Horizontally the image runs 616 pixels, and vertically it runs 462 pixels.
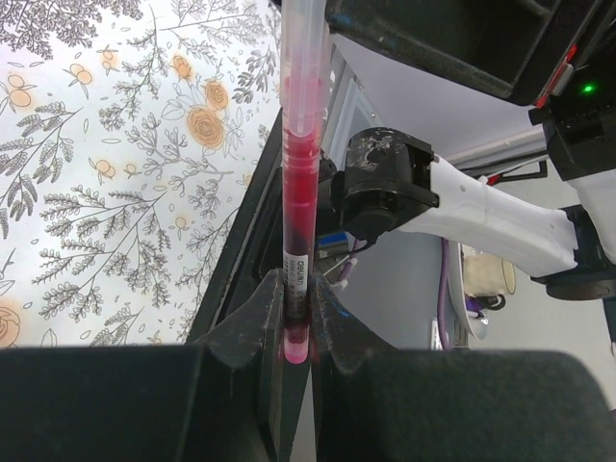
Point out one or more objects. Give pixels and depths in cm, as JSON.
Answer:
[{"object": "red pen", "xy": [300, 183], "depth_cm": 10.1}]

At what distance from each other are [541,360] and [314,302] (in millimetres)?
78

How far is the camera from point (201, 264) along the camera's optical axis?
0.310m

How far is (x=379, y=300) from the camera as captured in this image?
52.1 cm

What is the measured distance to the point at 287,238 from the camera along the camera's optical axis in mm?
115

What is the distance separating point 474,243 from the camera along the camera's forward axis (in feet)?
1.193

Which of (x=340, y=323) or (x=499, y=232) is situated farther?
(x=499, y=232)

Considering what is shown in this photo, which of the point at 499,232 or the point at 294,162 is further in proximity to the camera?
the point at 499,232

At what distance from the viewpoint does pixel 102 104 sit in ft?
0.888

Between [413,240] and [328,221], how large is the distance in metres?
0.327

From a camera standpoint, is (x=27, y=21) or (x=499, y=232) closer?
(x=27, y=21)

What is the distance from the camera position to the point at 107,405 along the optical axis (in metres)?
0.031

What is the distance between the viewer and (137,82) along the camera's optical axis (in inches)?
11.66

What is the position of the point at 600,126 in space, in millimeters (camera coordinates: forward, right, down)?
(203, 163, -59)

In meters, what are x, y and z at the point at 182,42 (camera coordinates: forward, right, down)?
(0.339, -0.107, -0.174)

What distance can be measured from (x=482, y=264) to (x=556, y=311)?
164.6cm

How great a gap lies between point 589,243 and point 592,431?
416mm

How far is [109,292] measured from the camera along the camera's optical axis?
25.0 cm
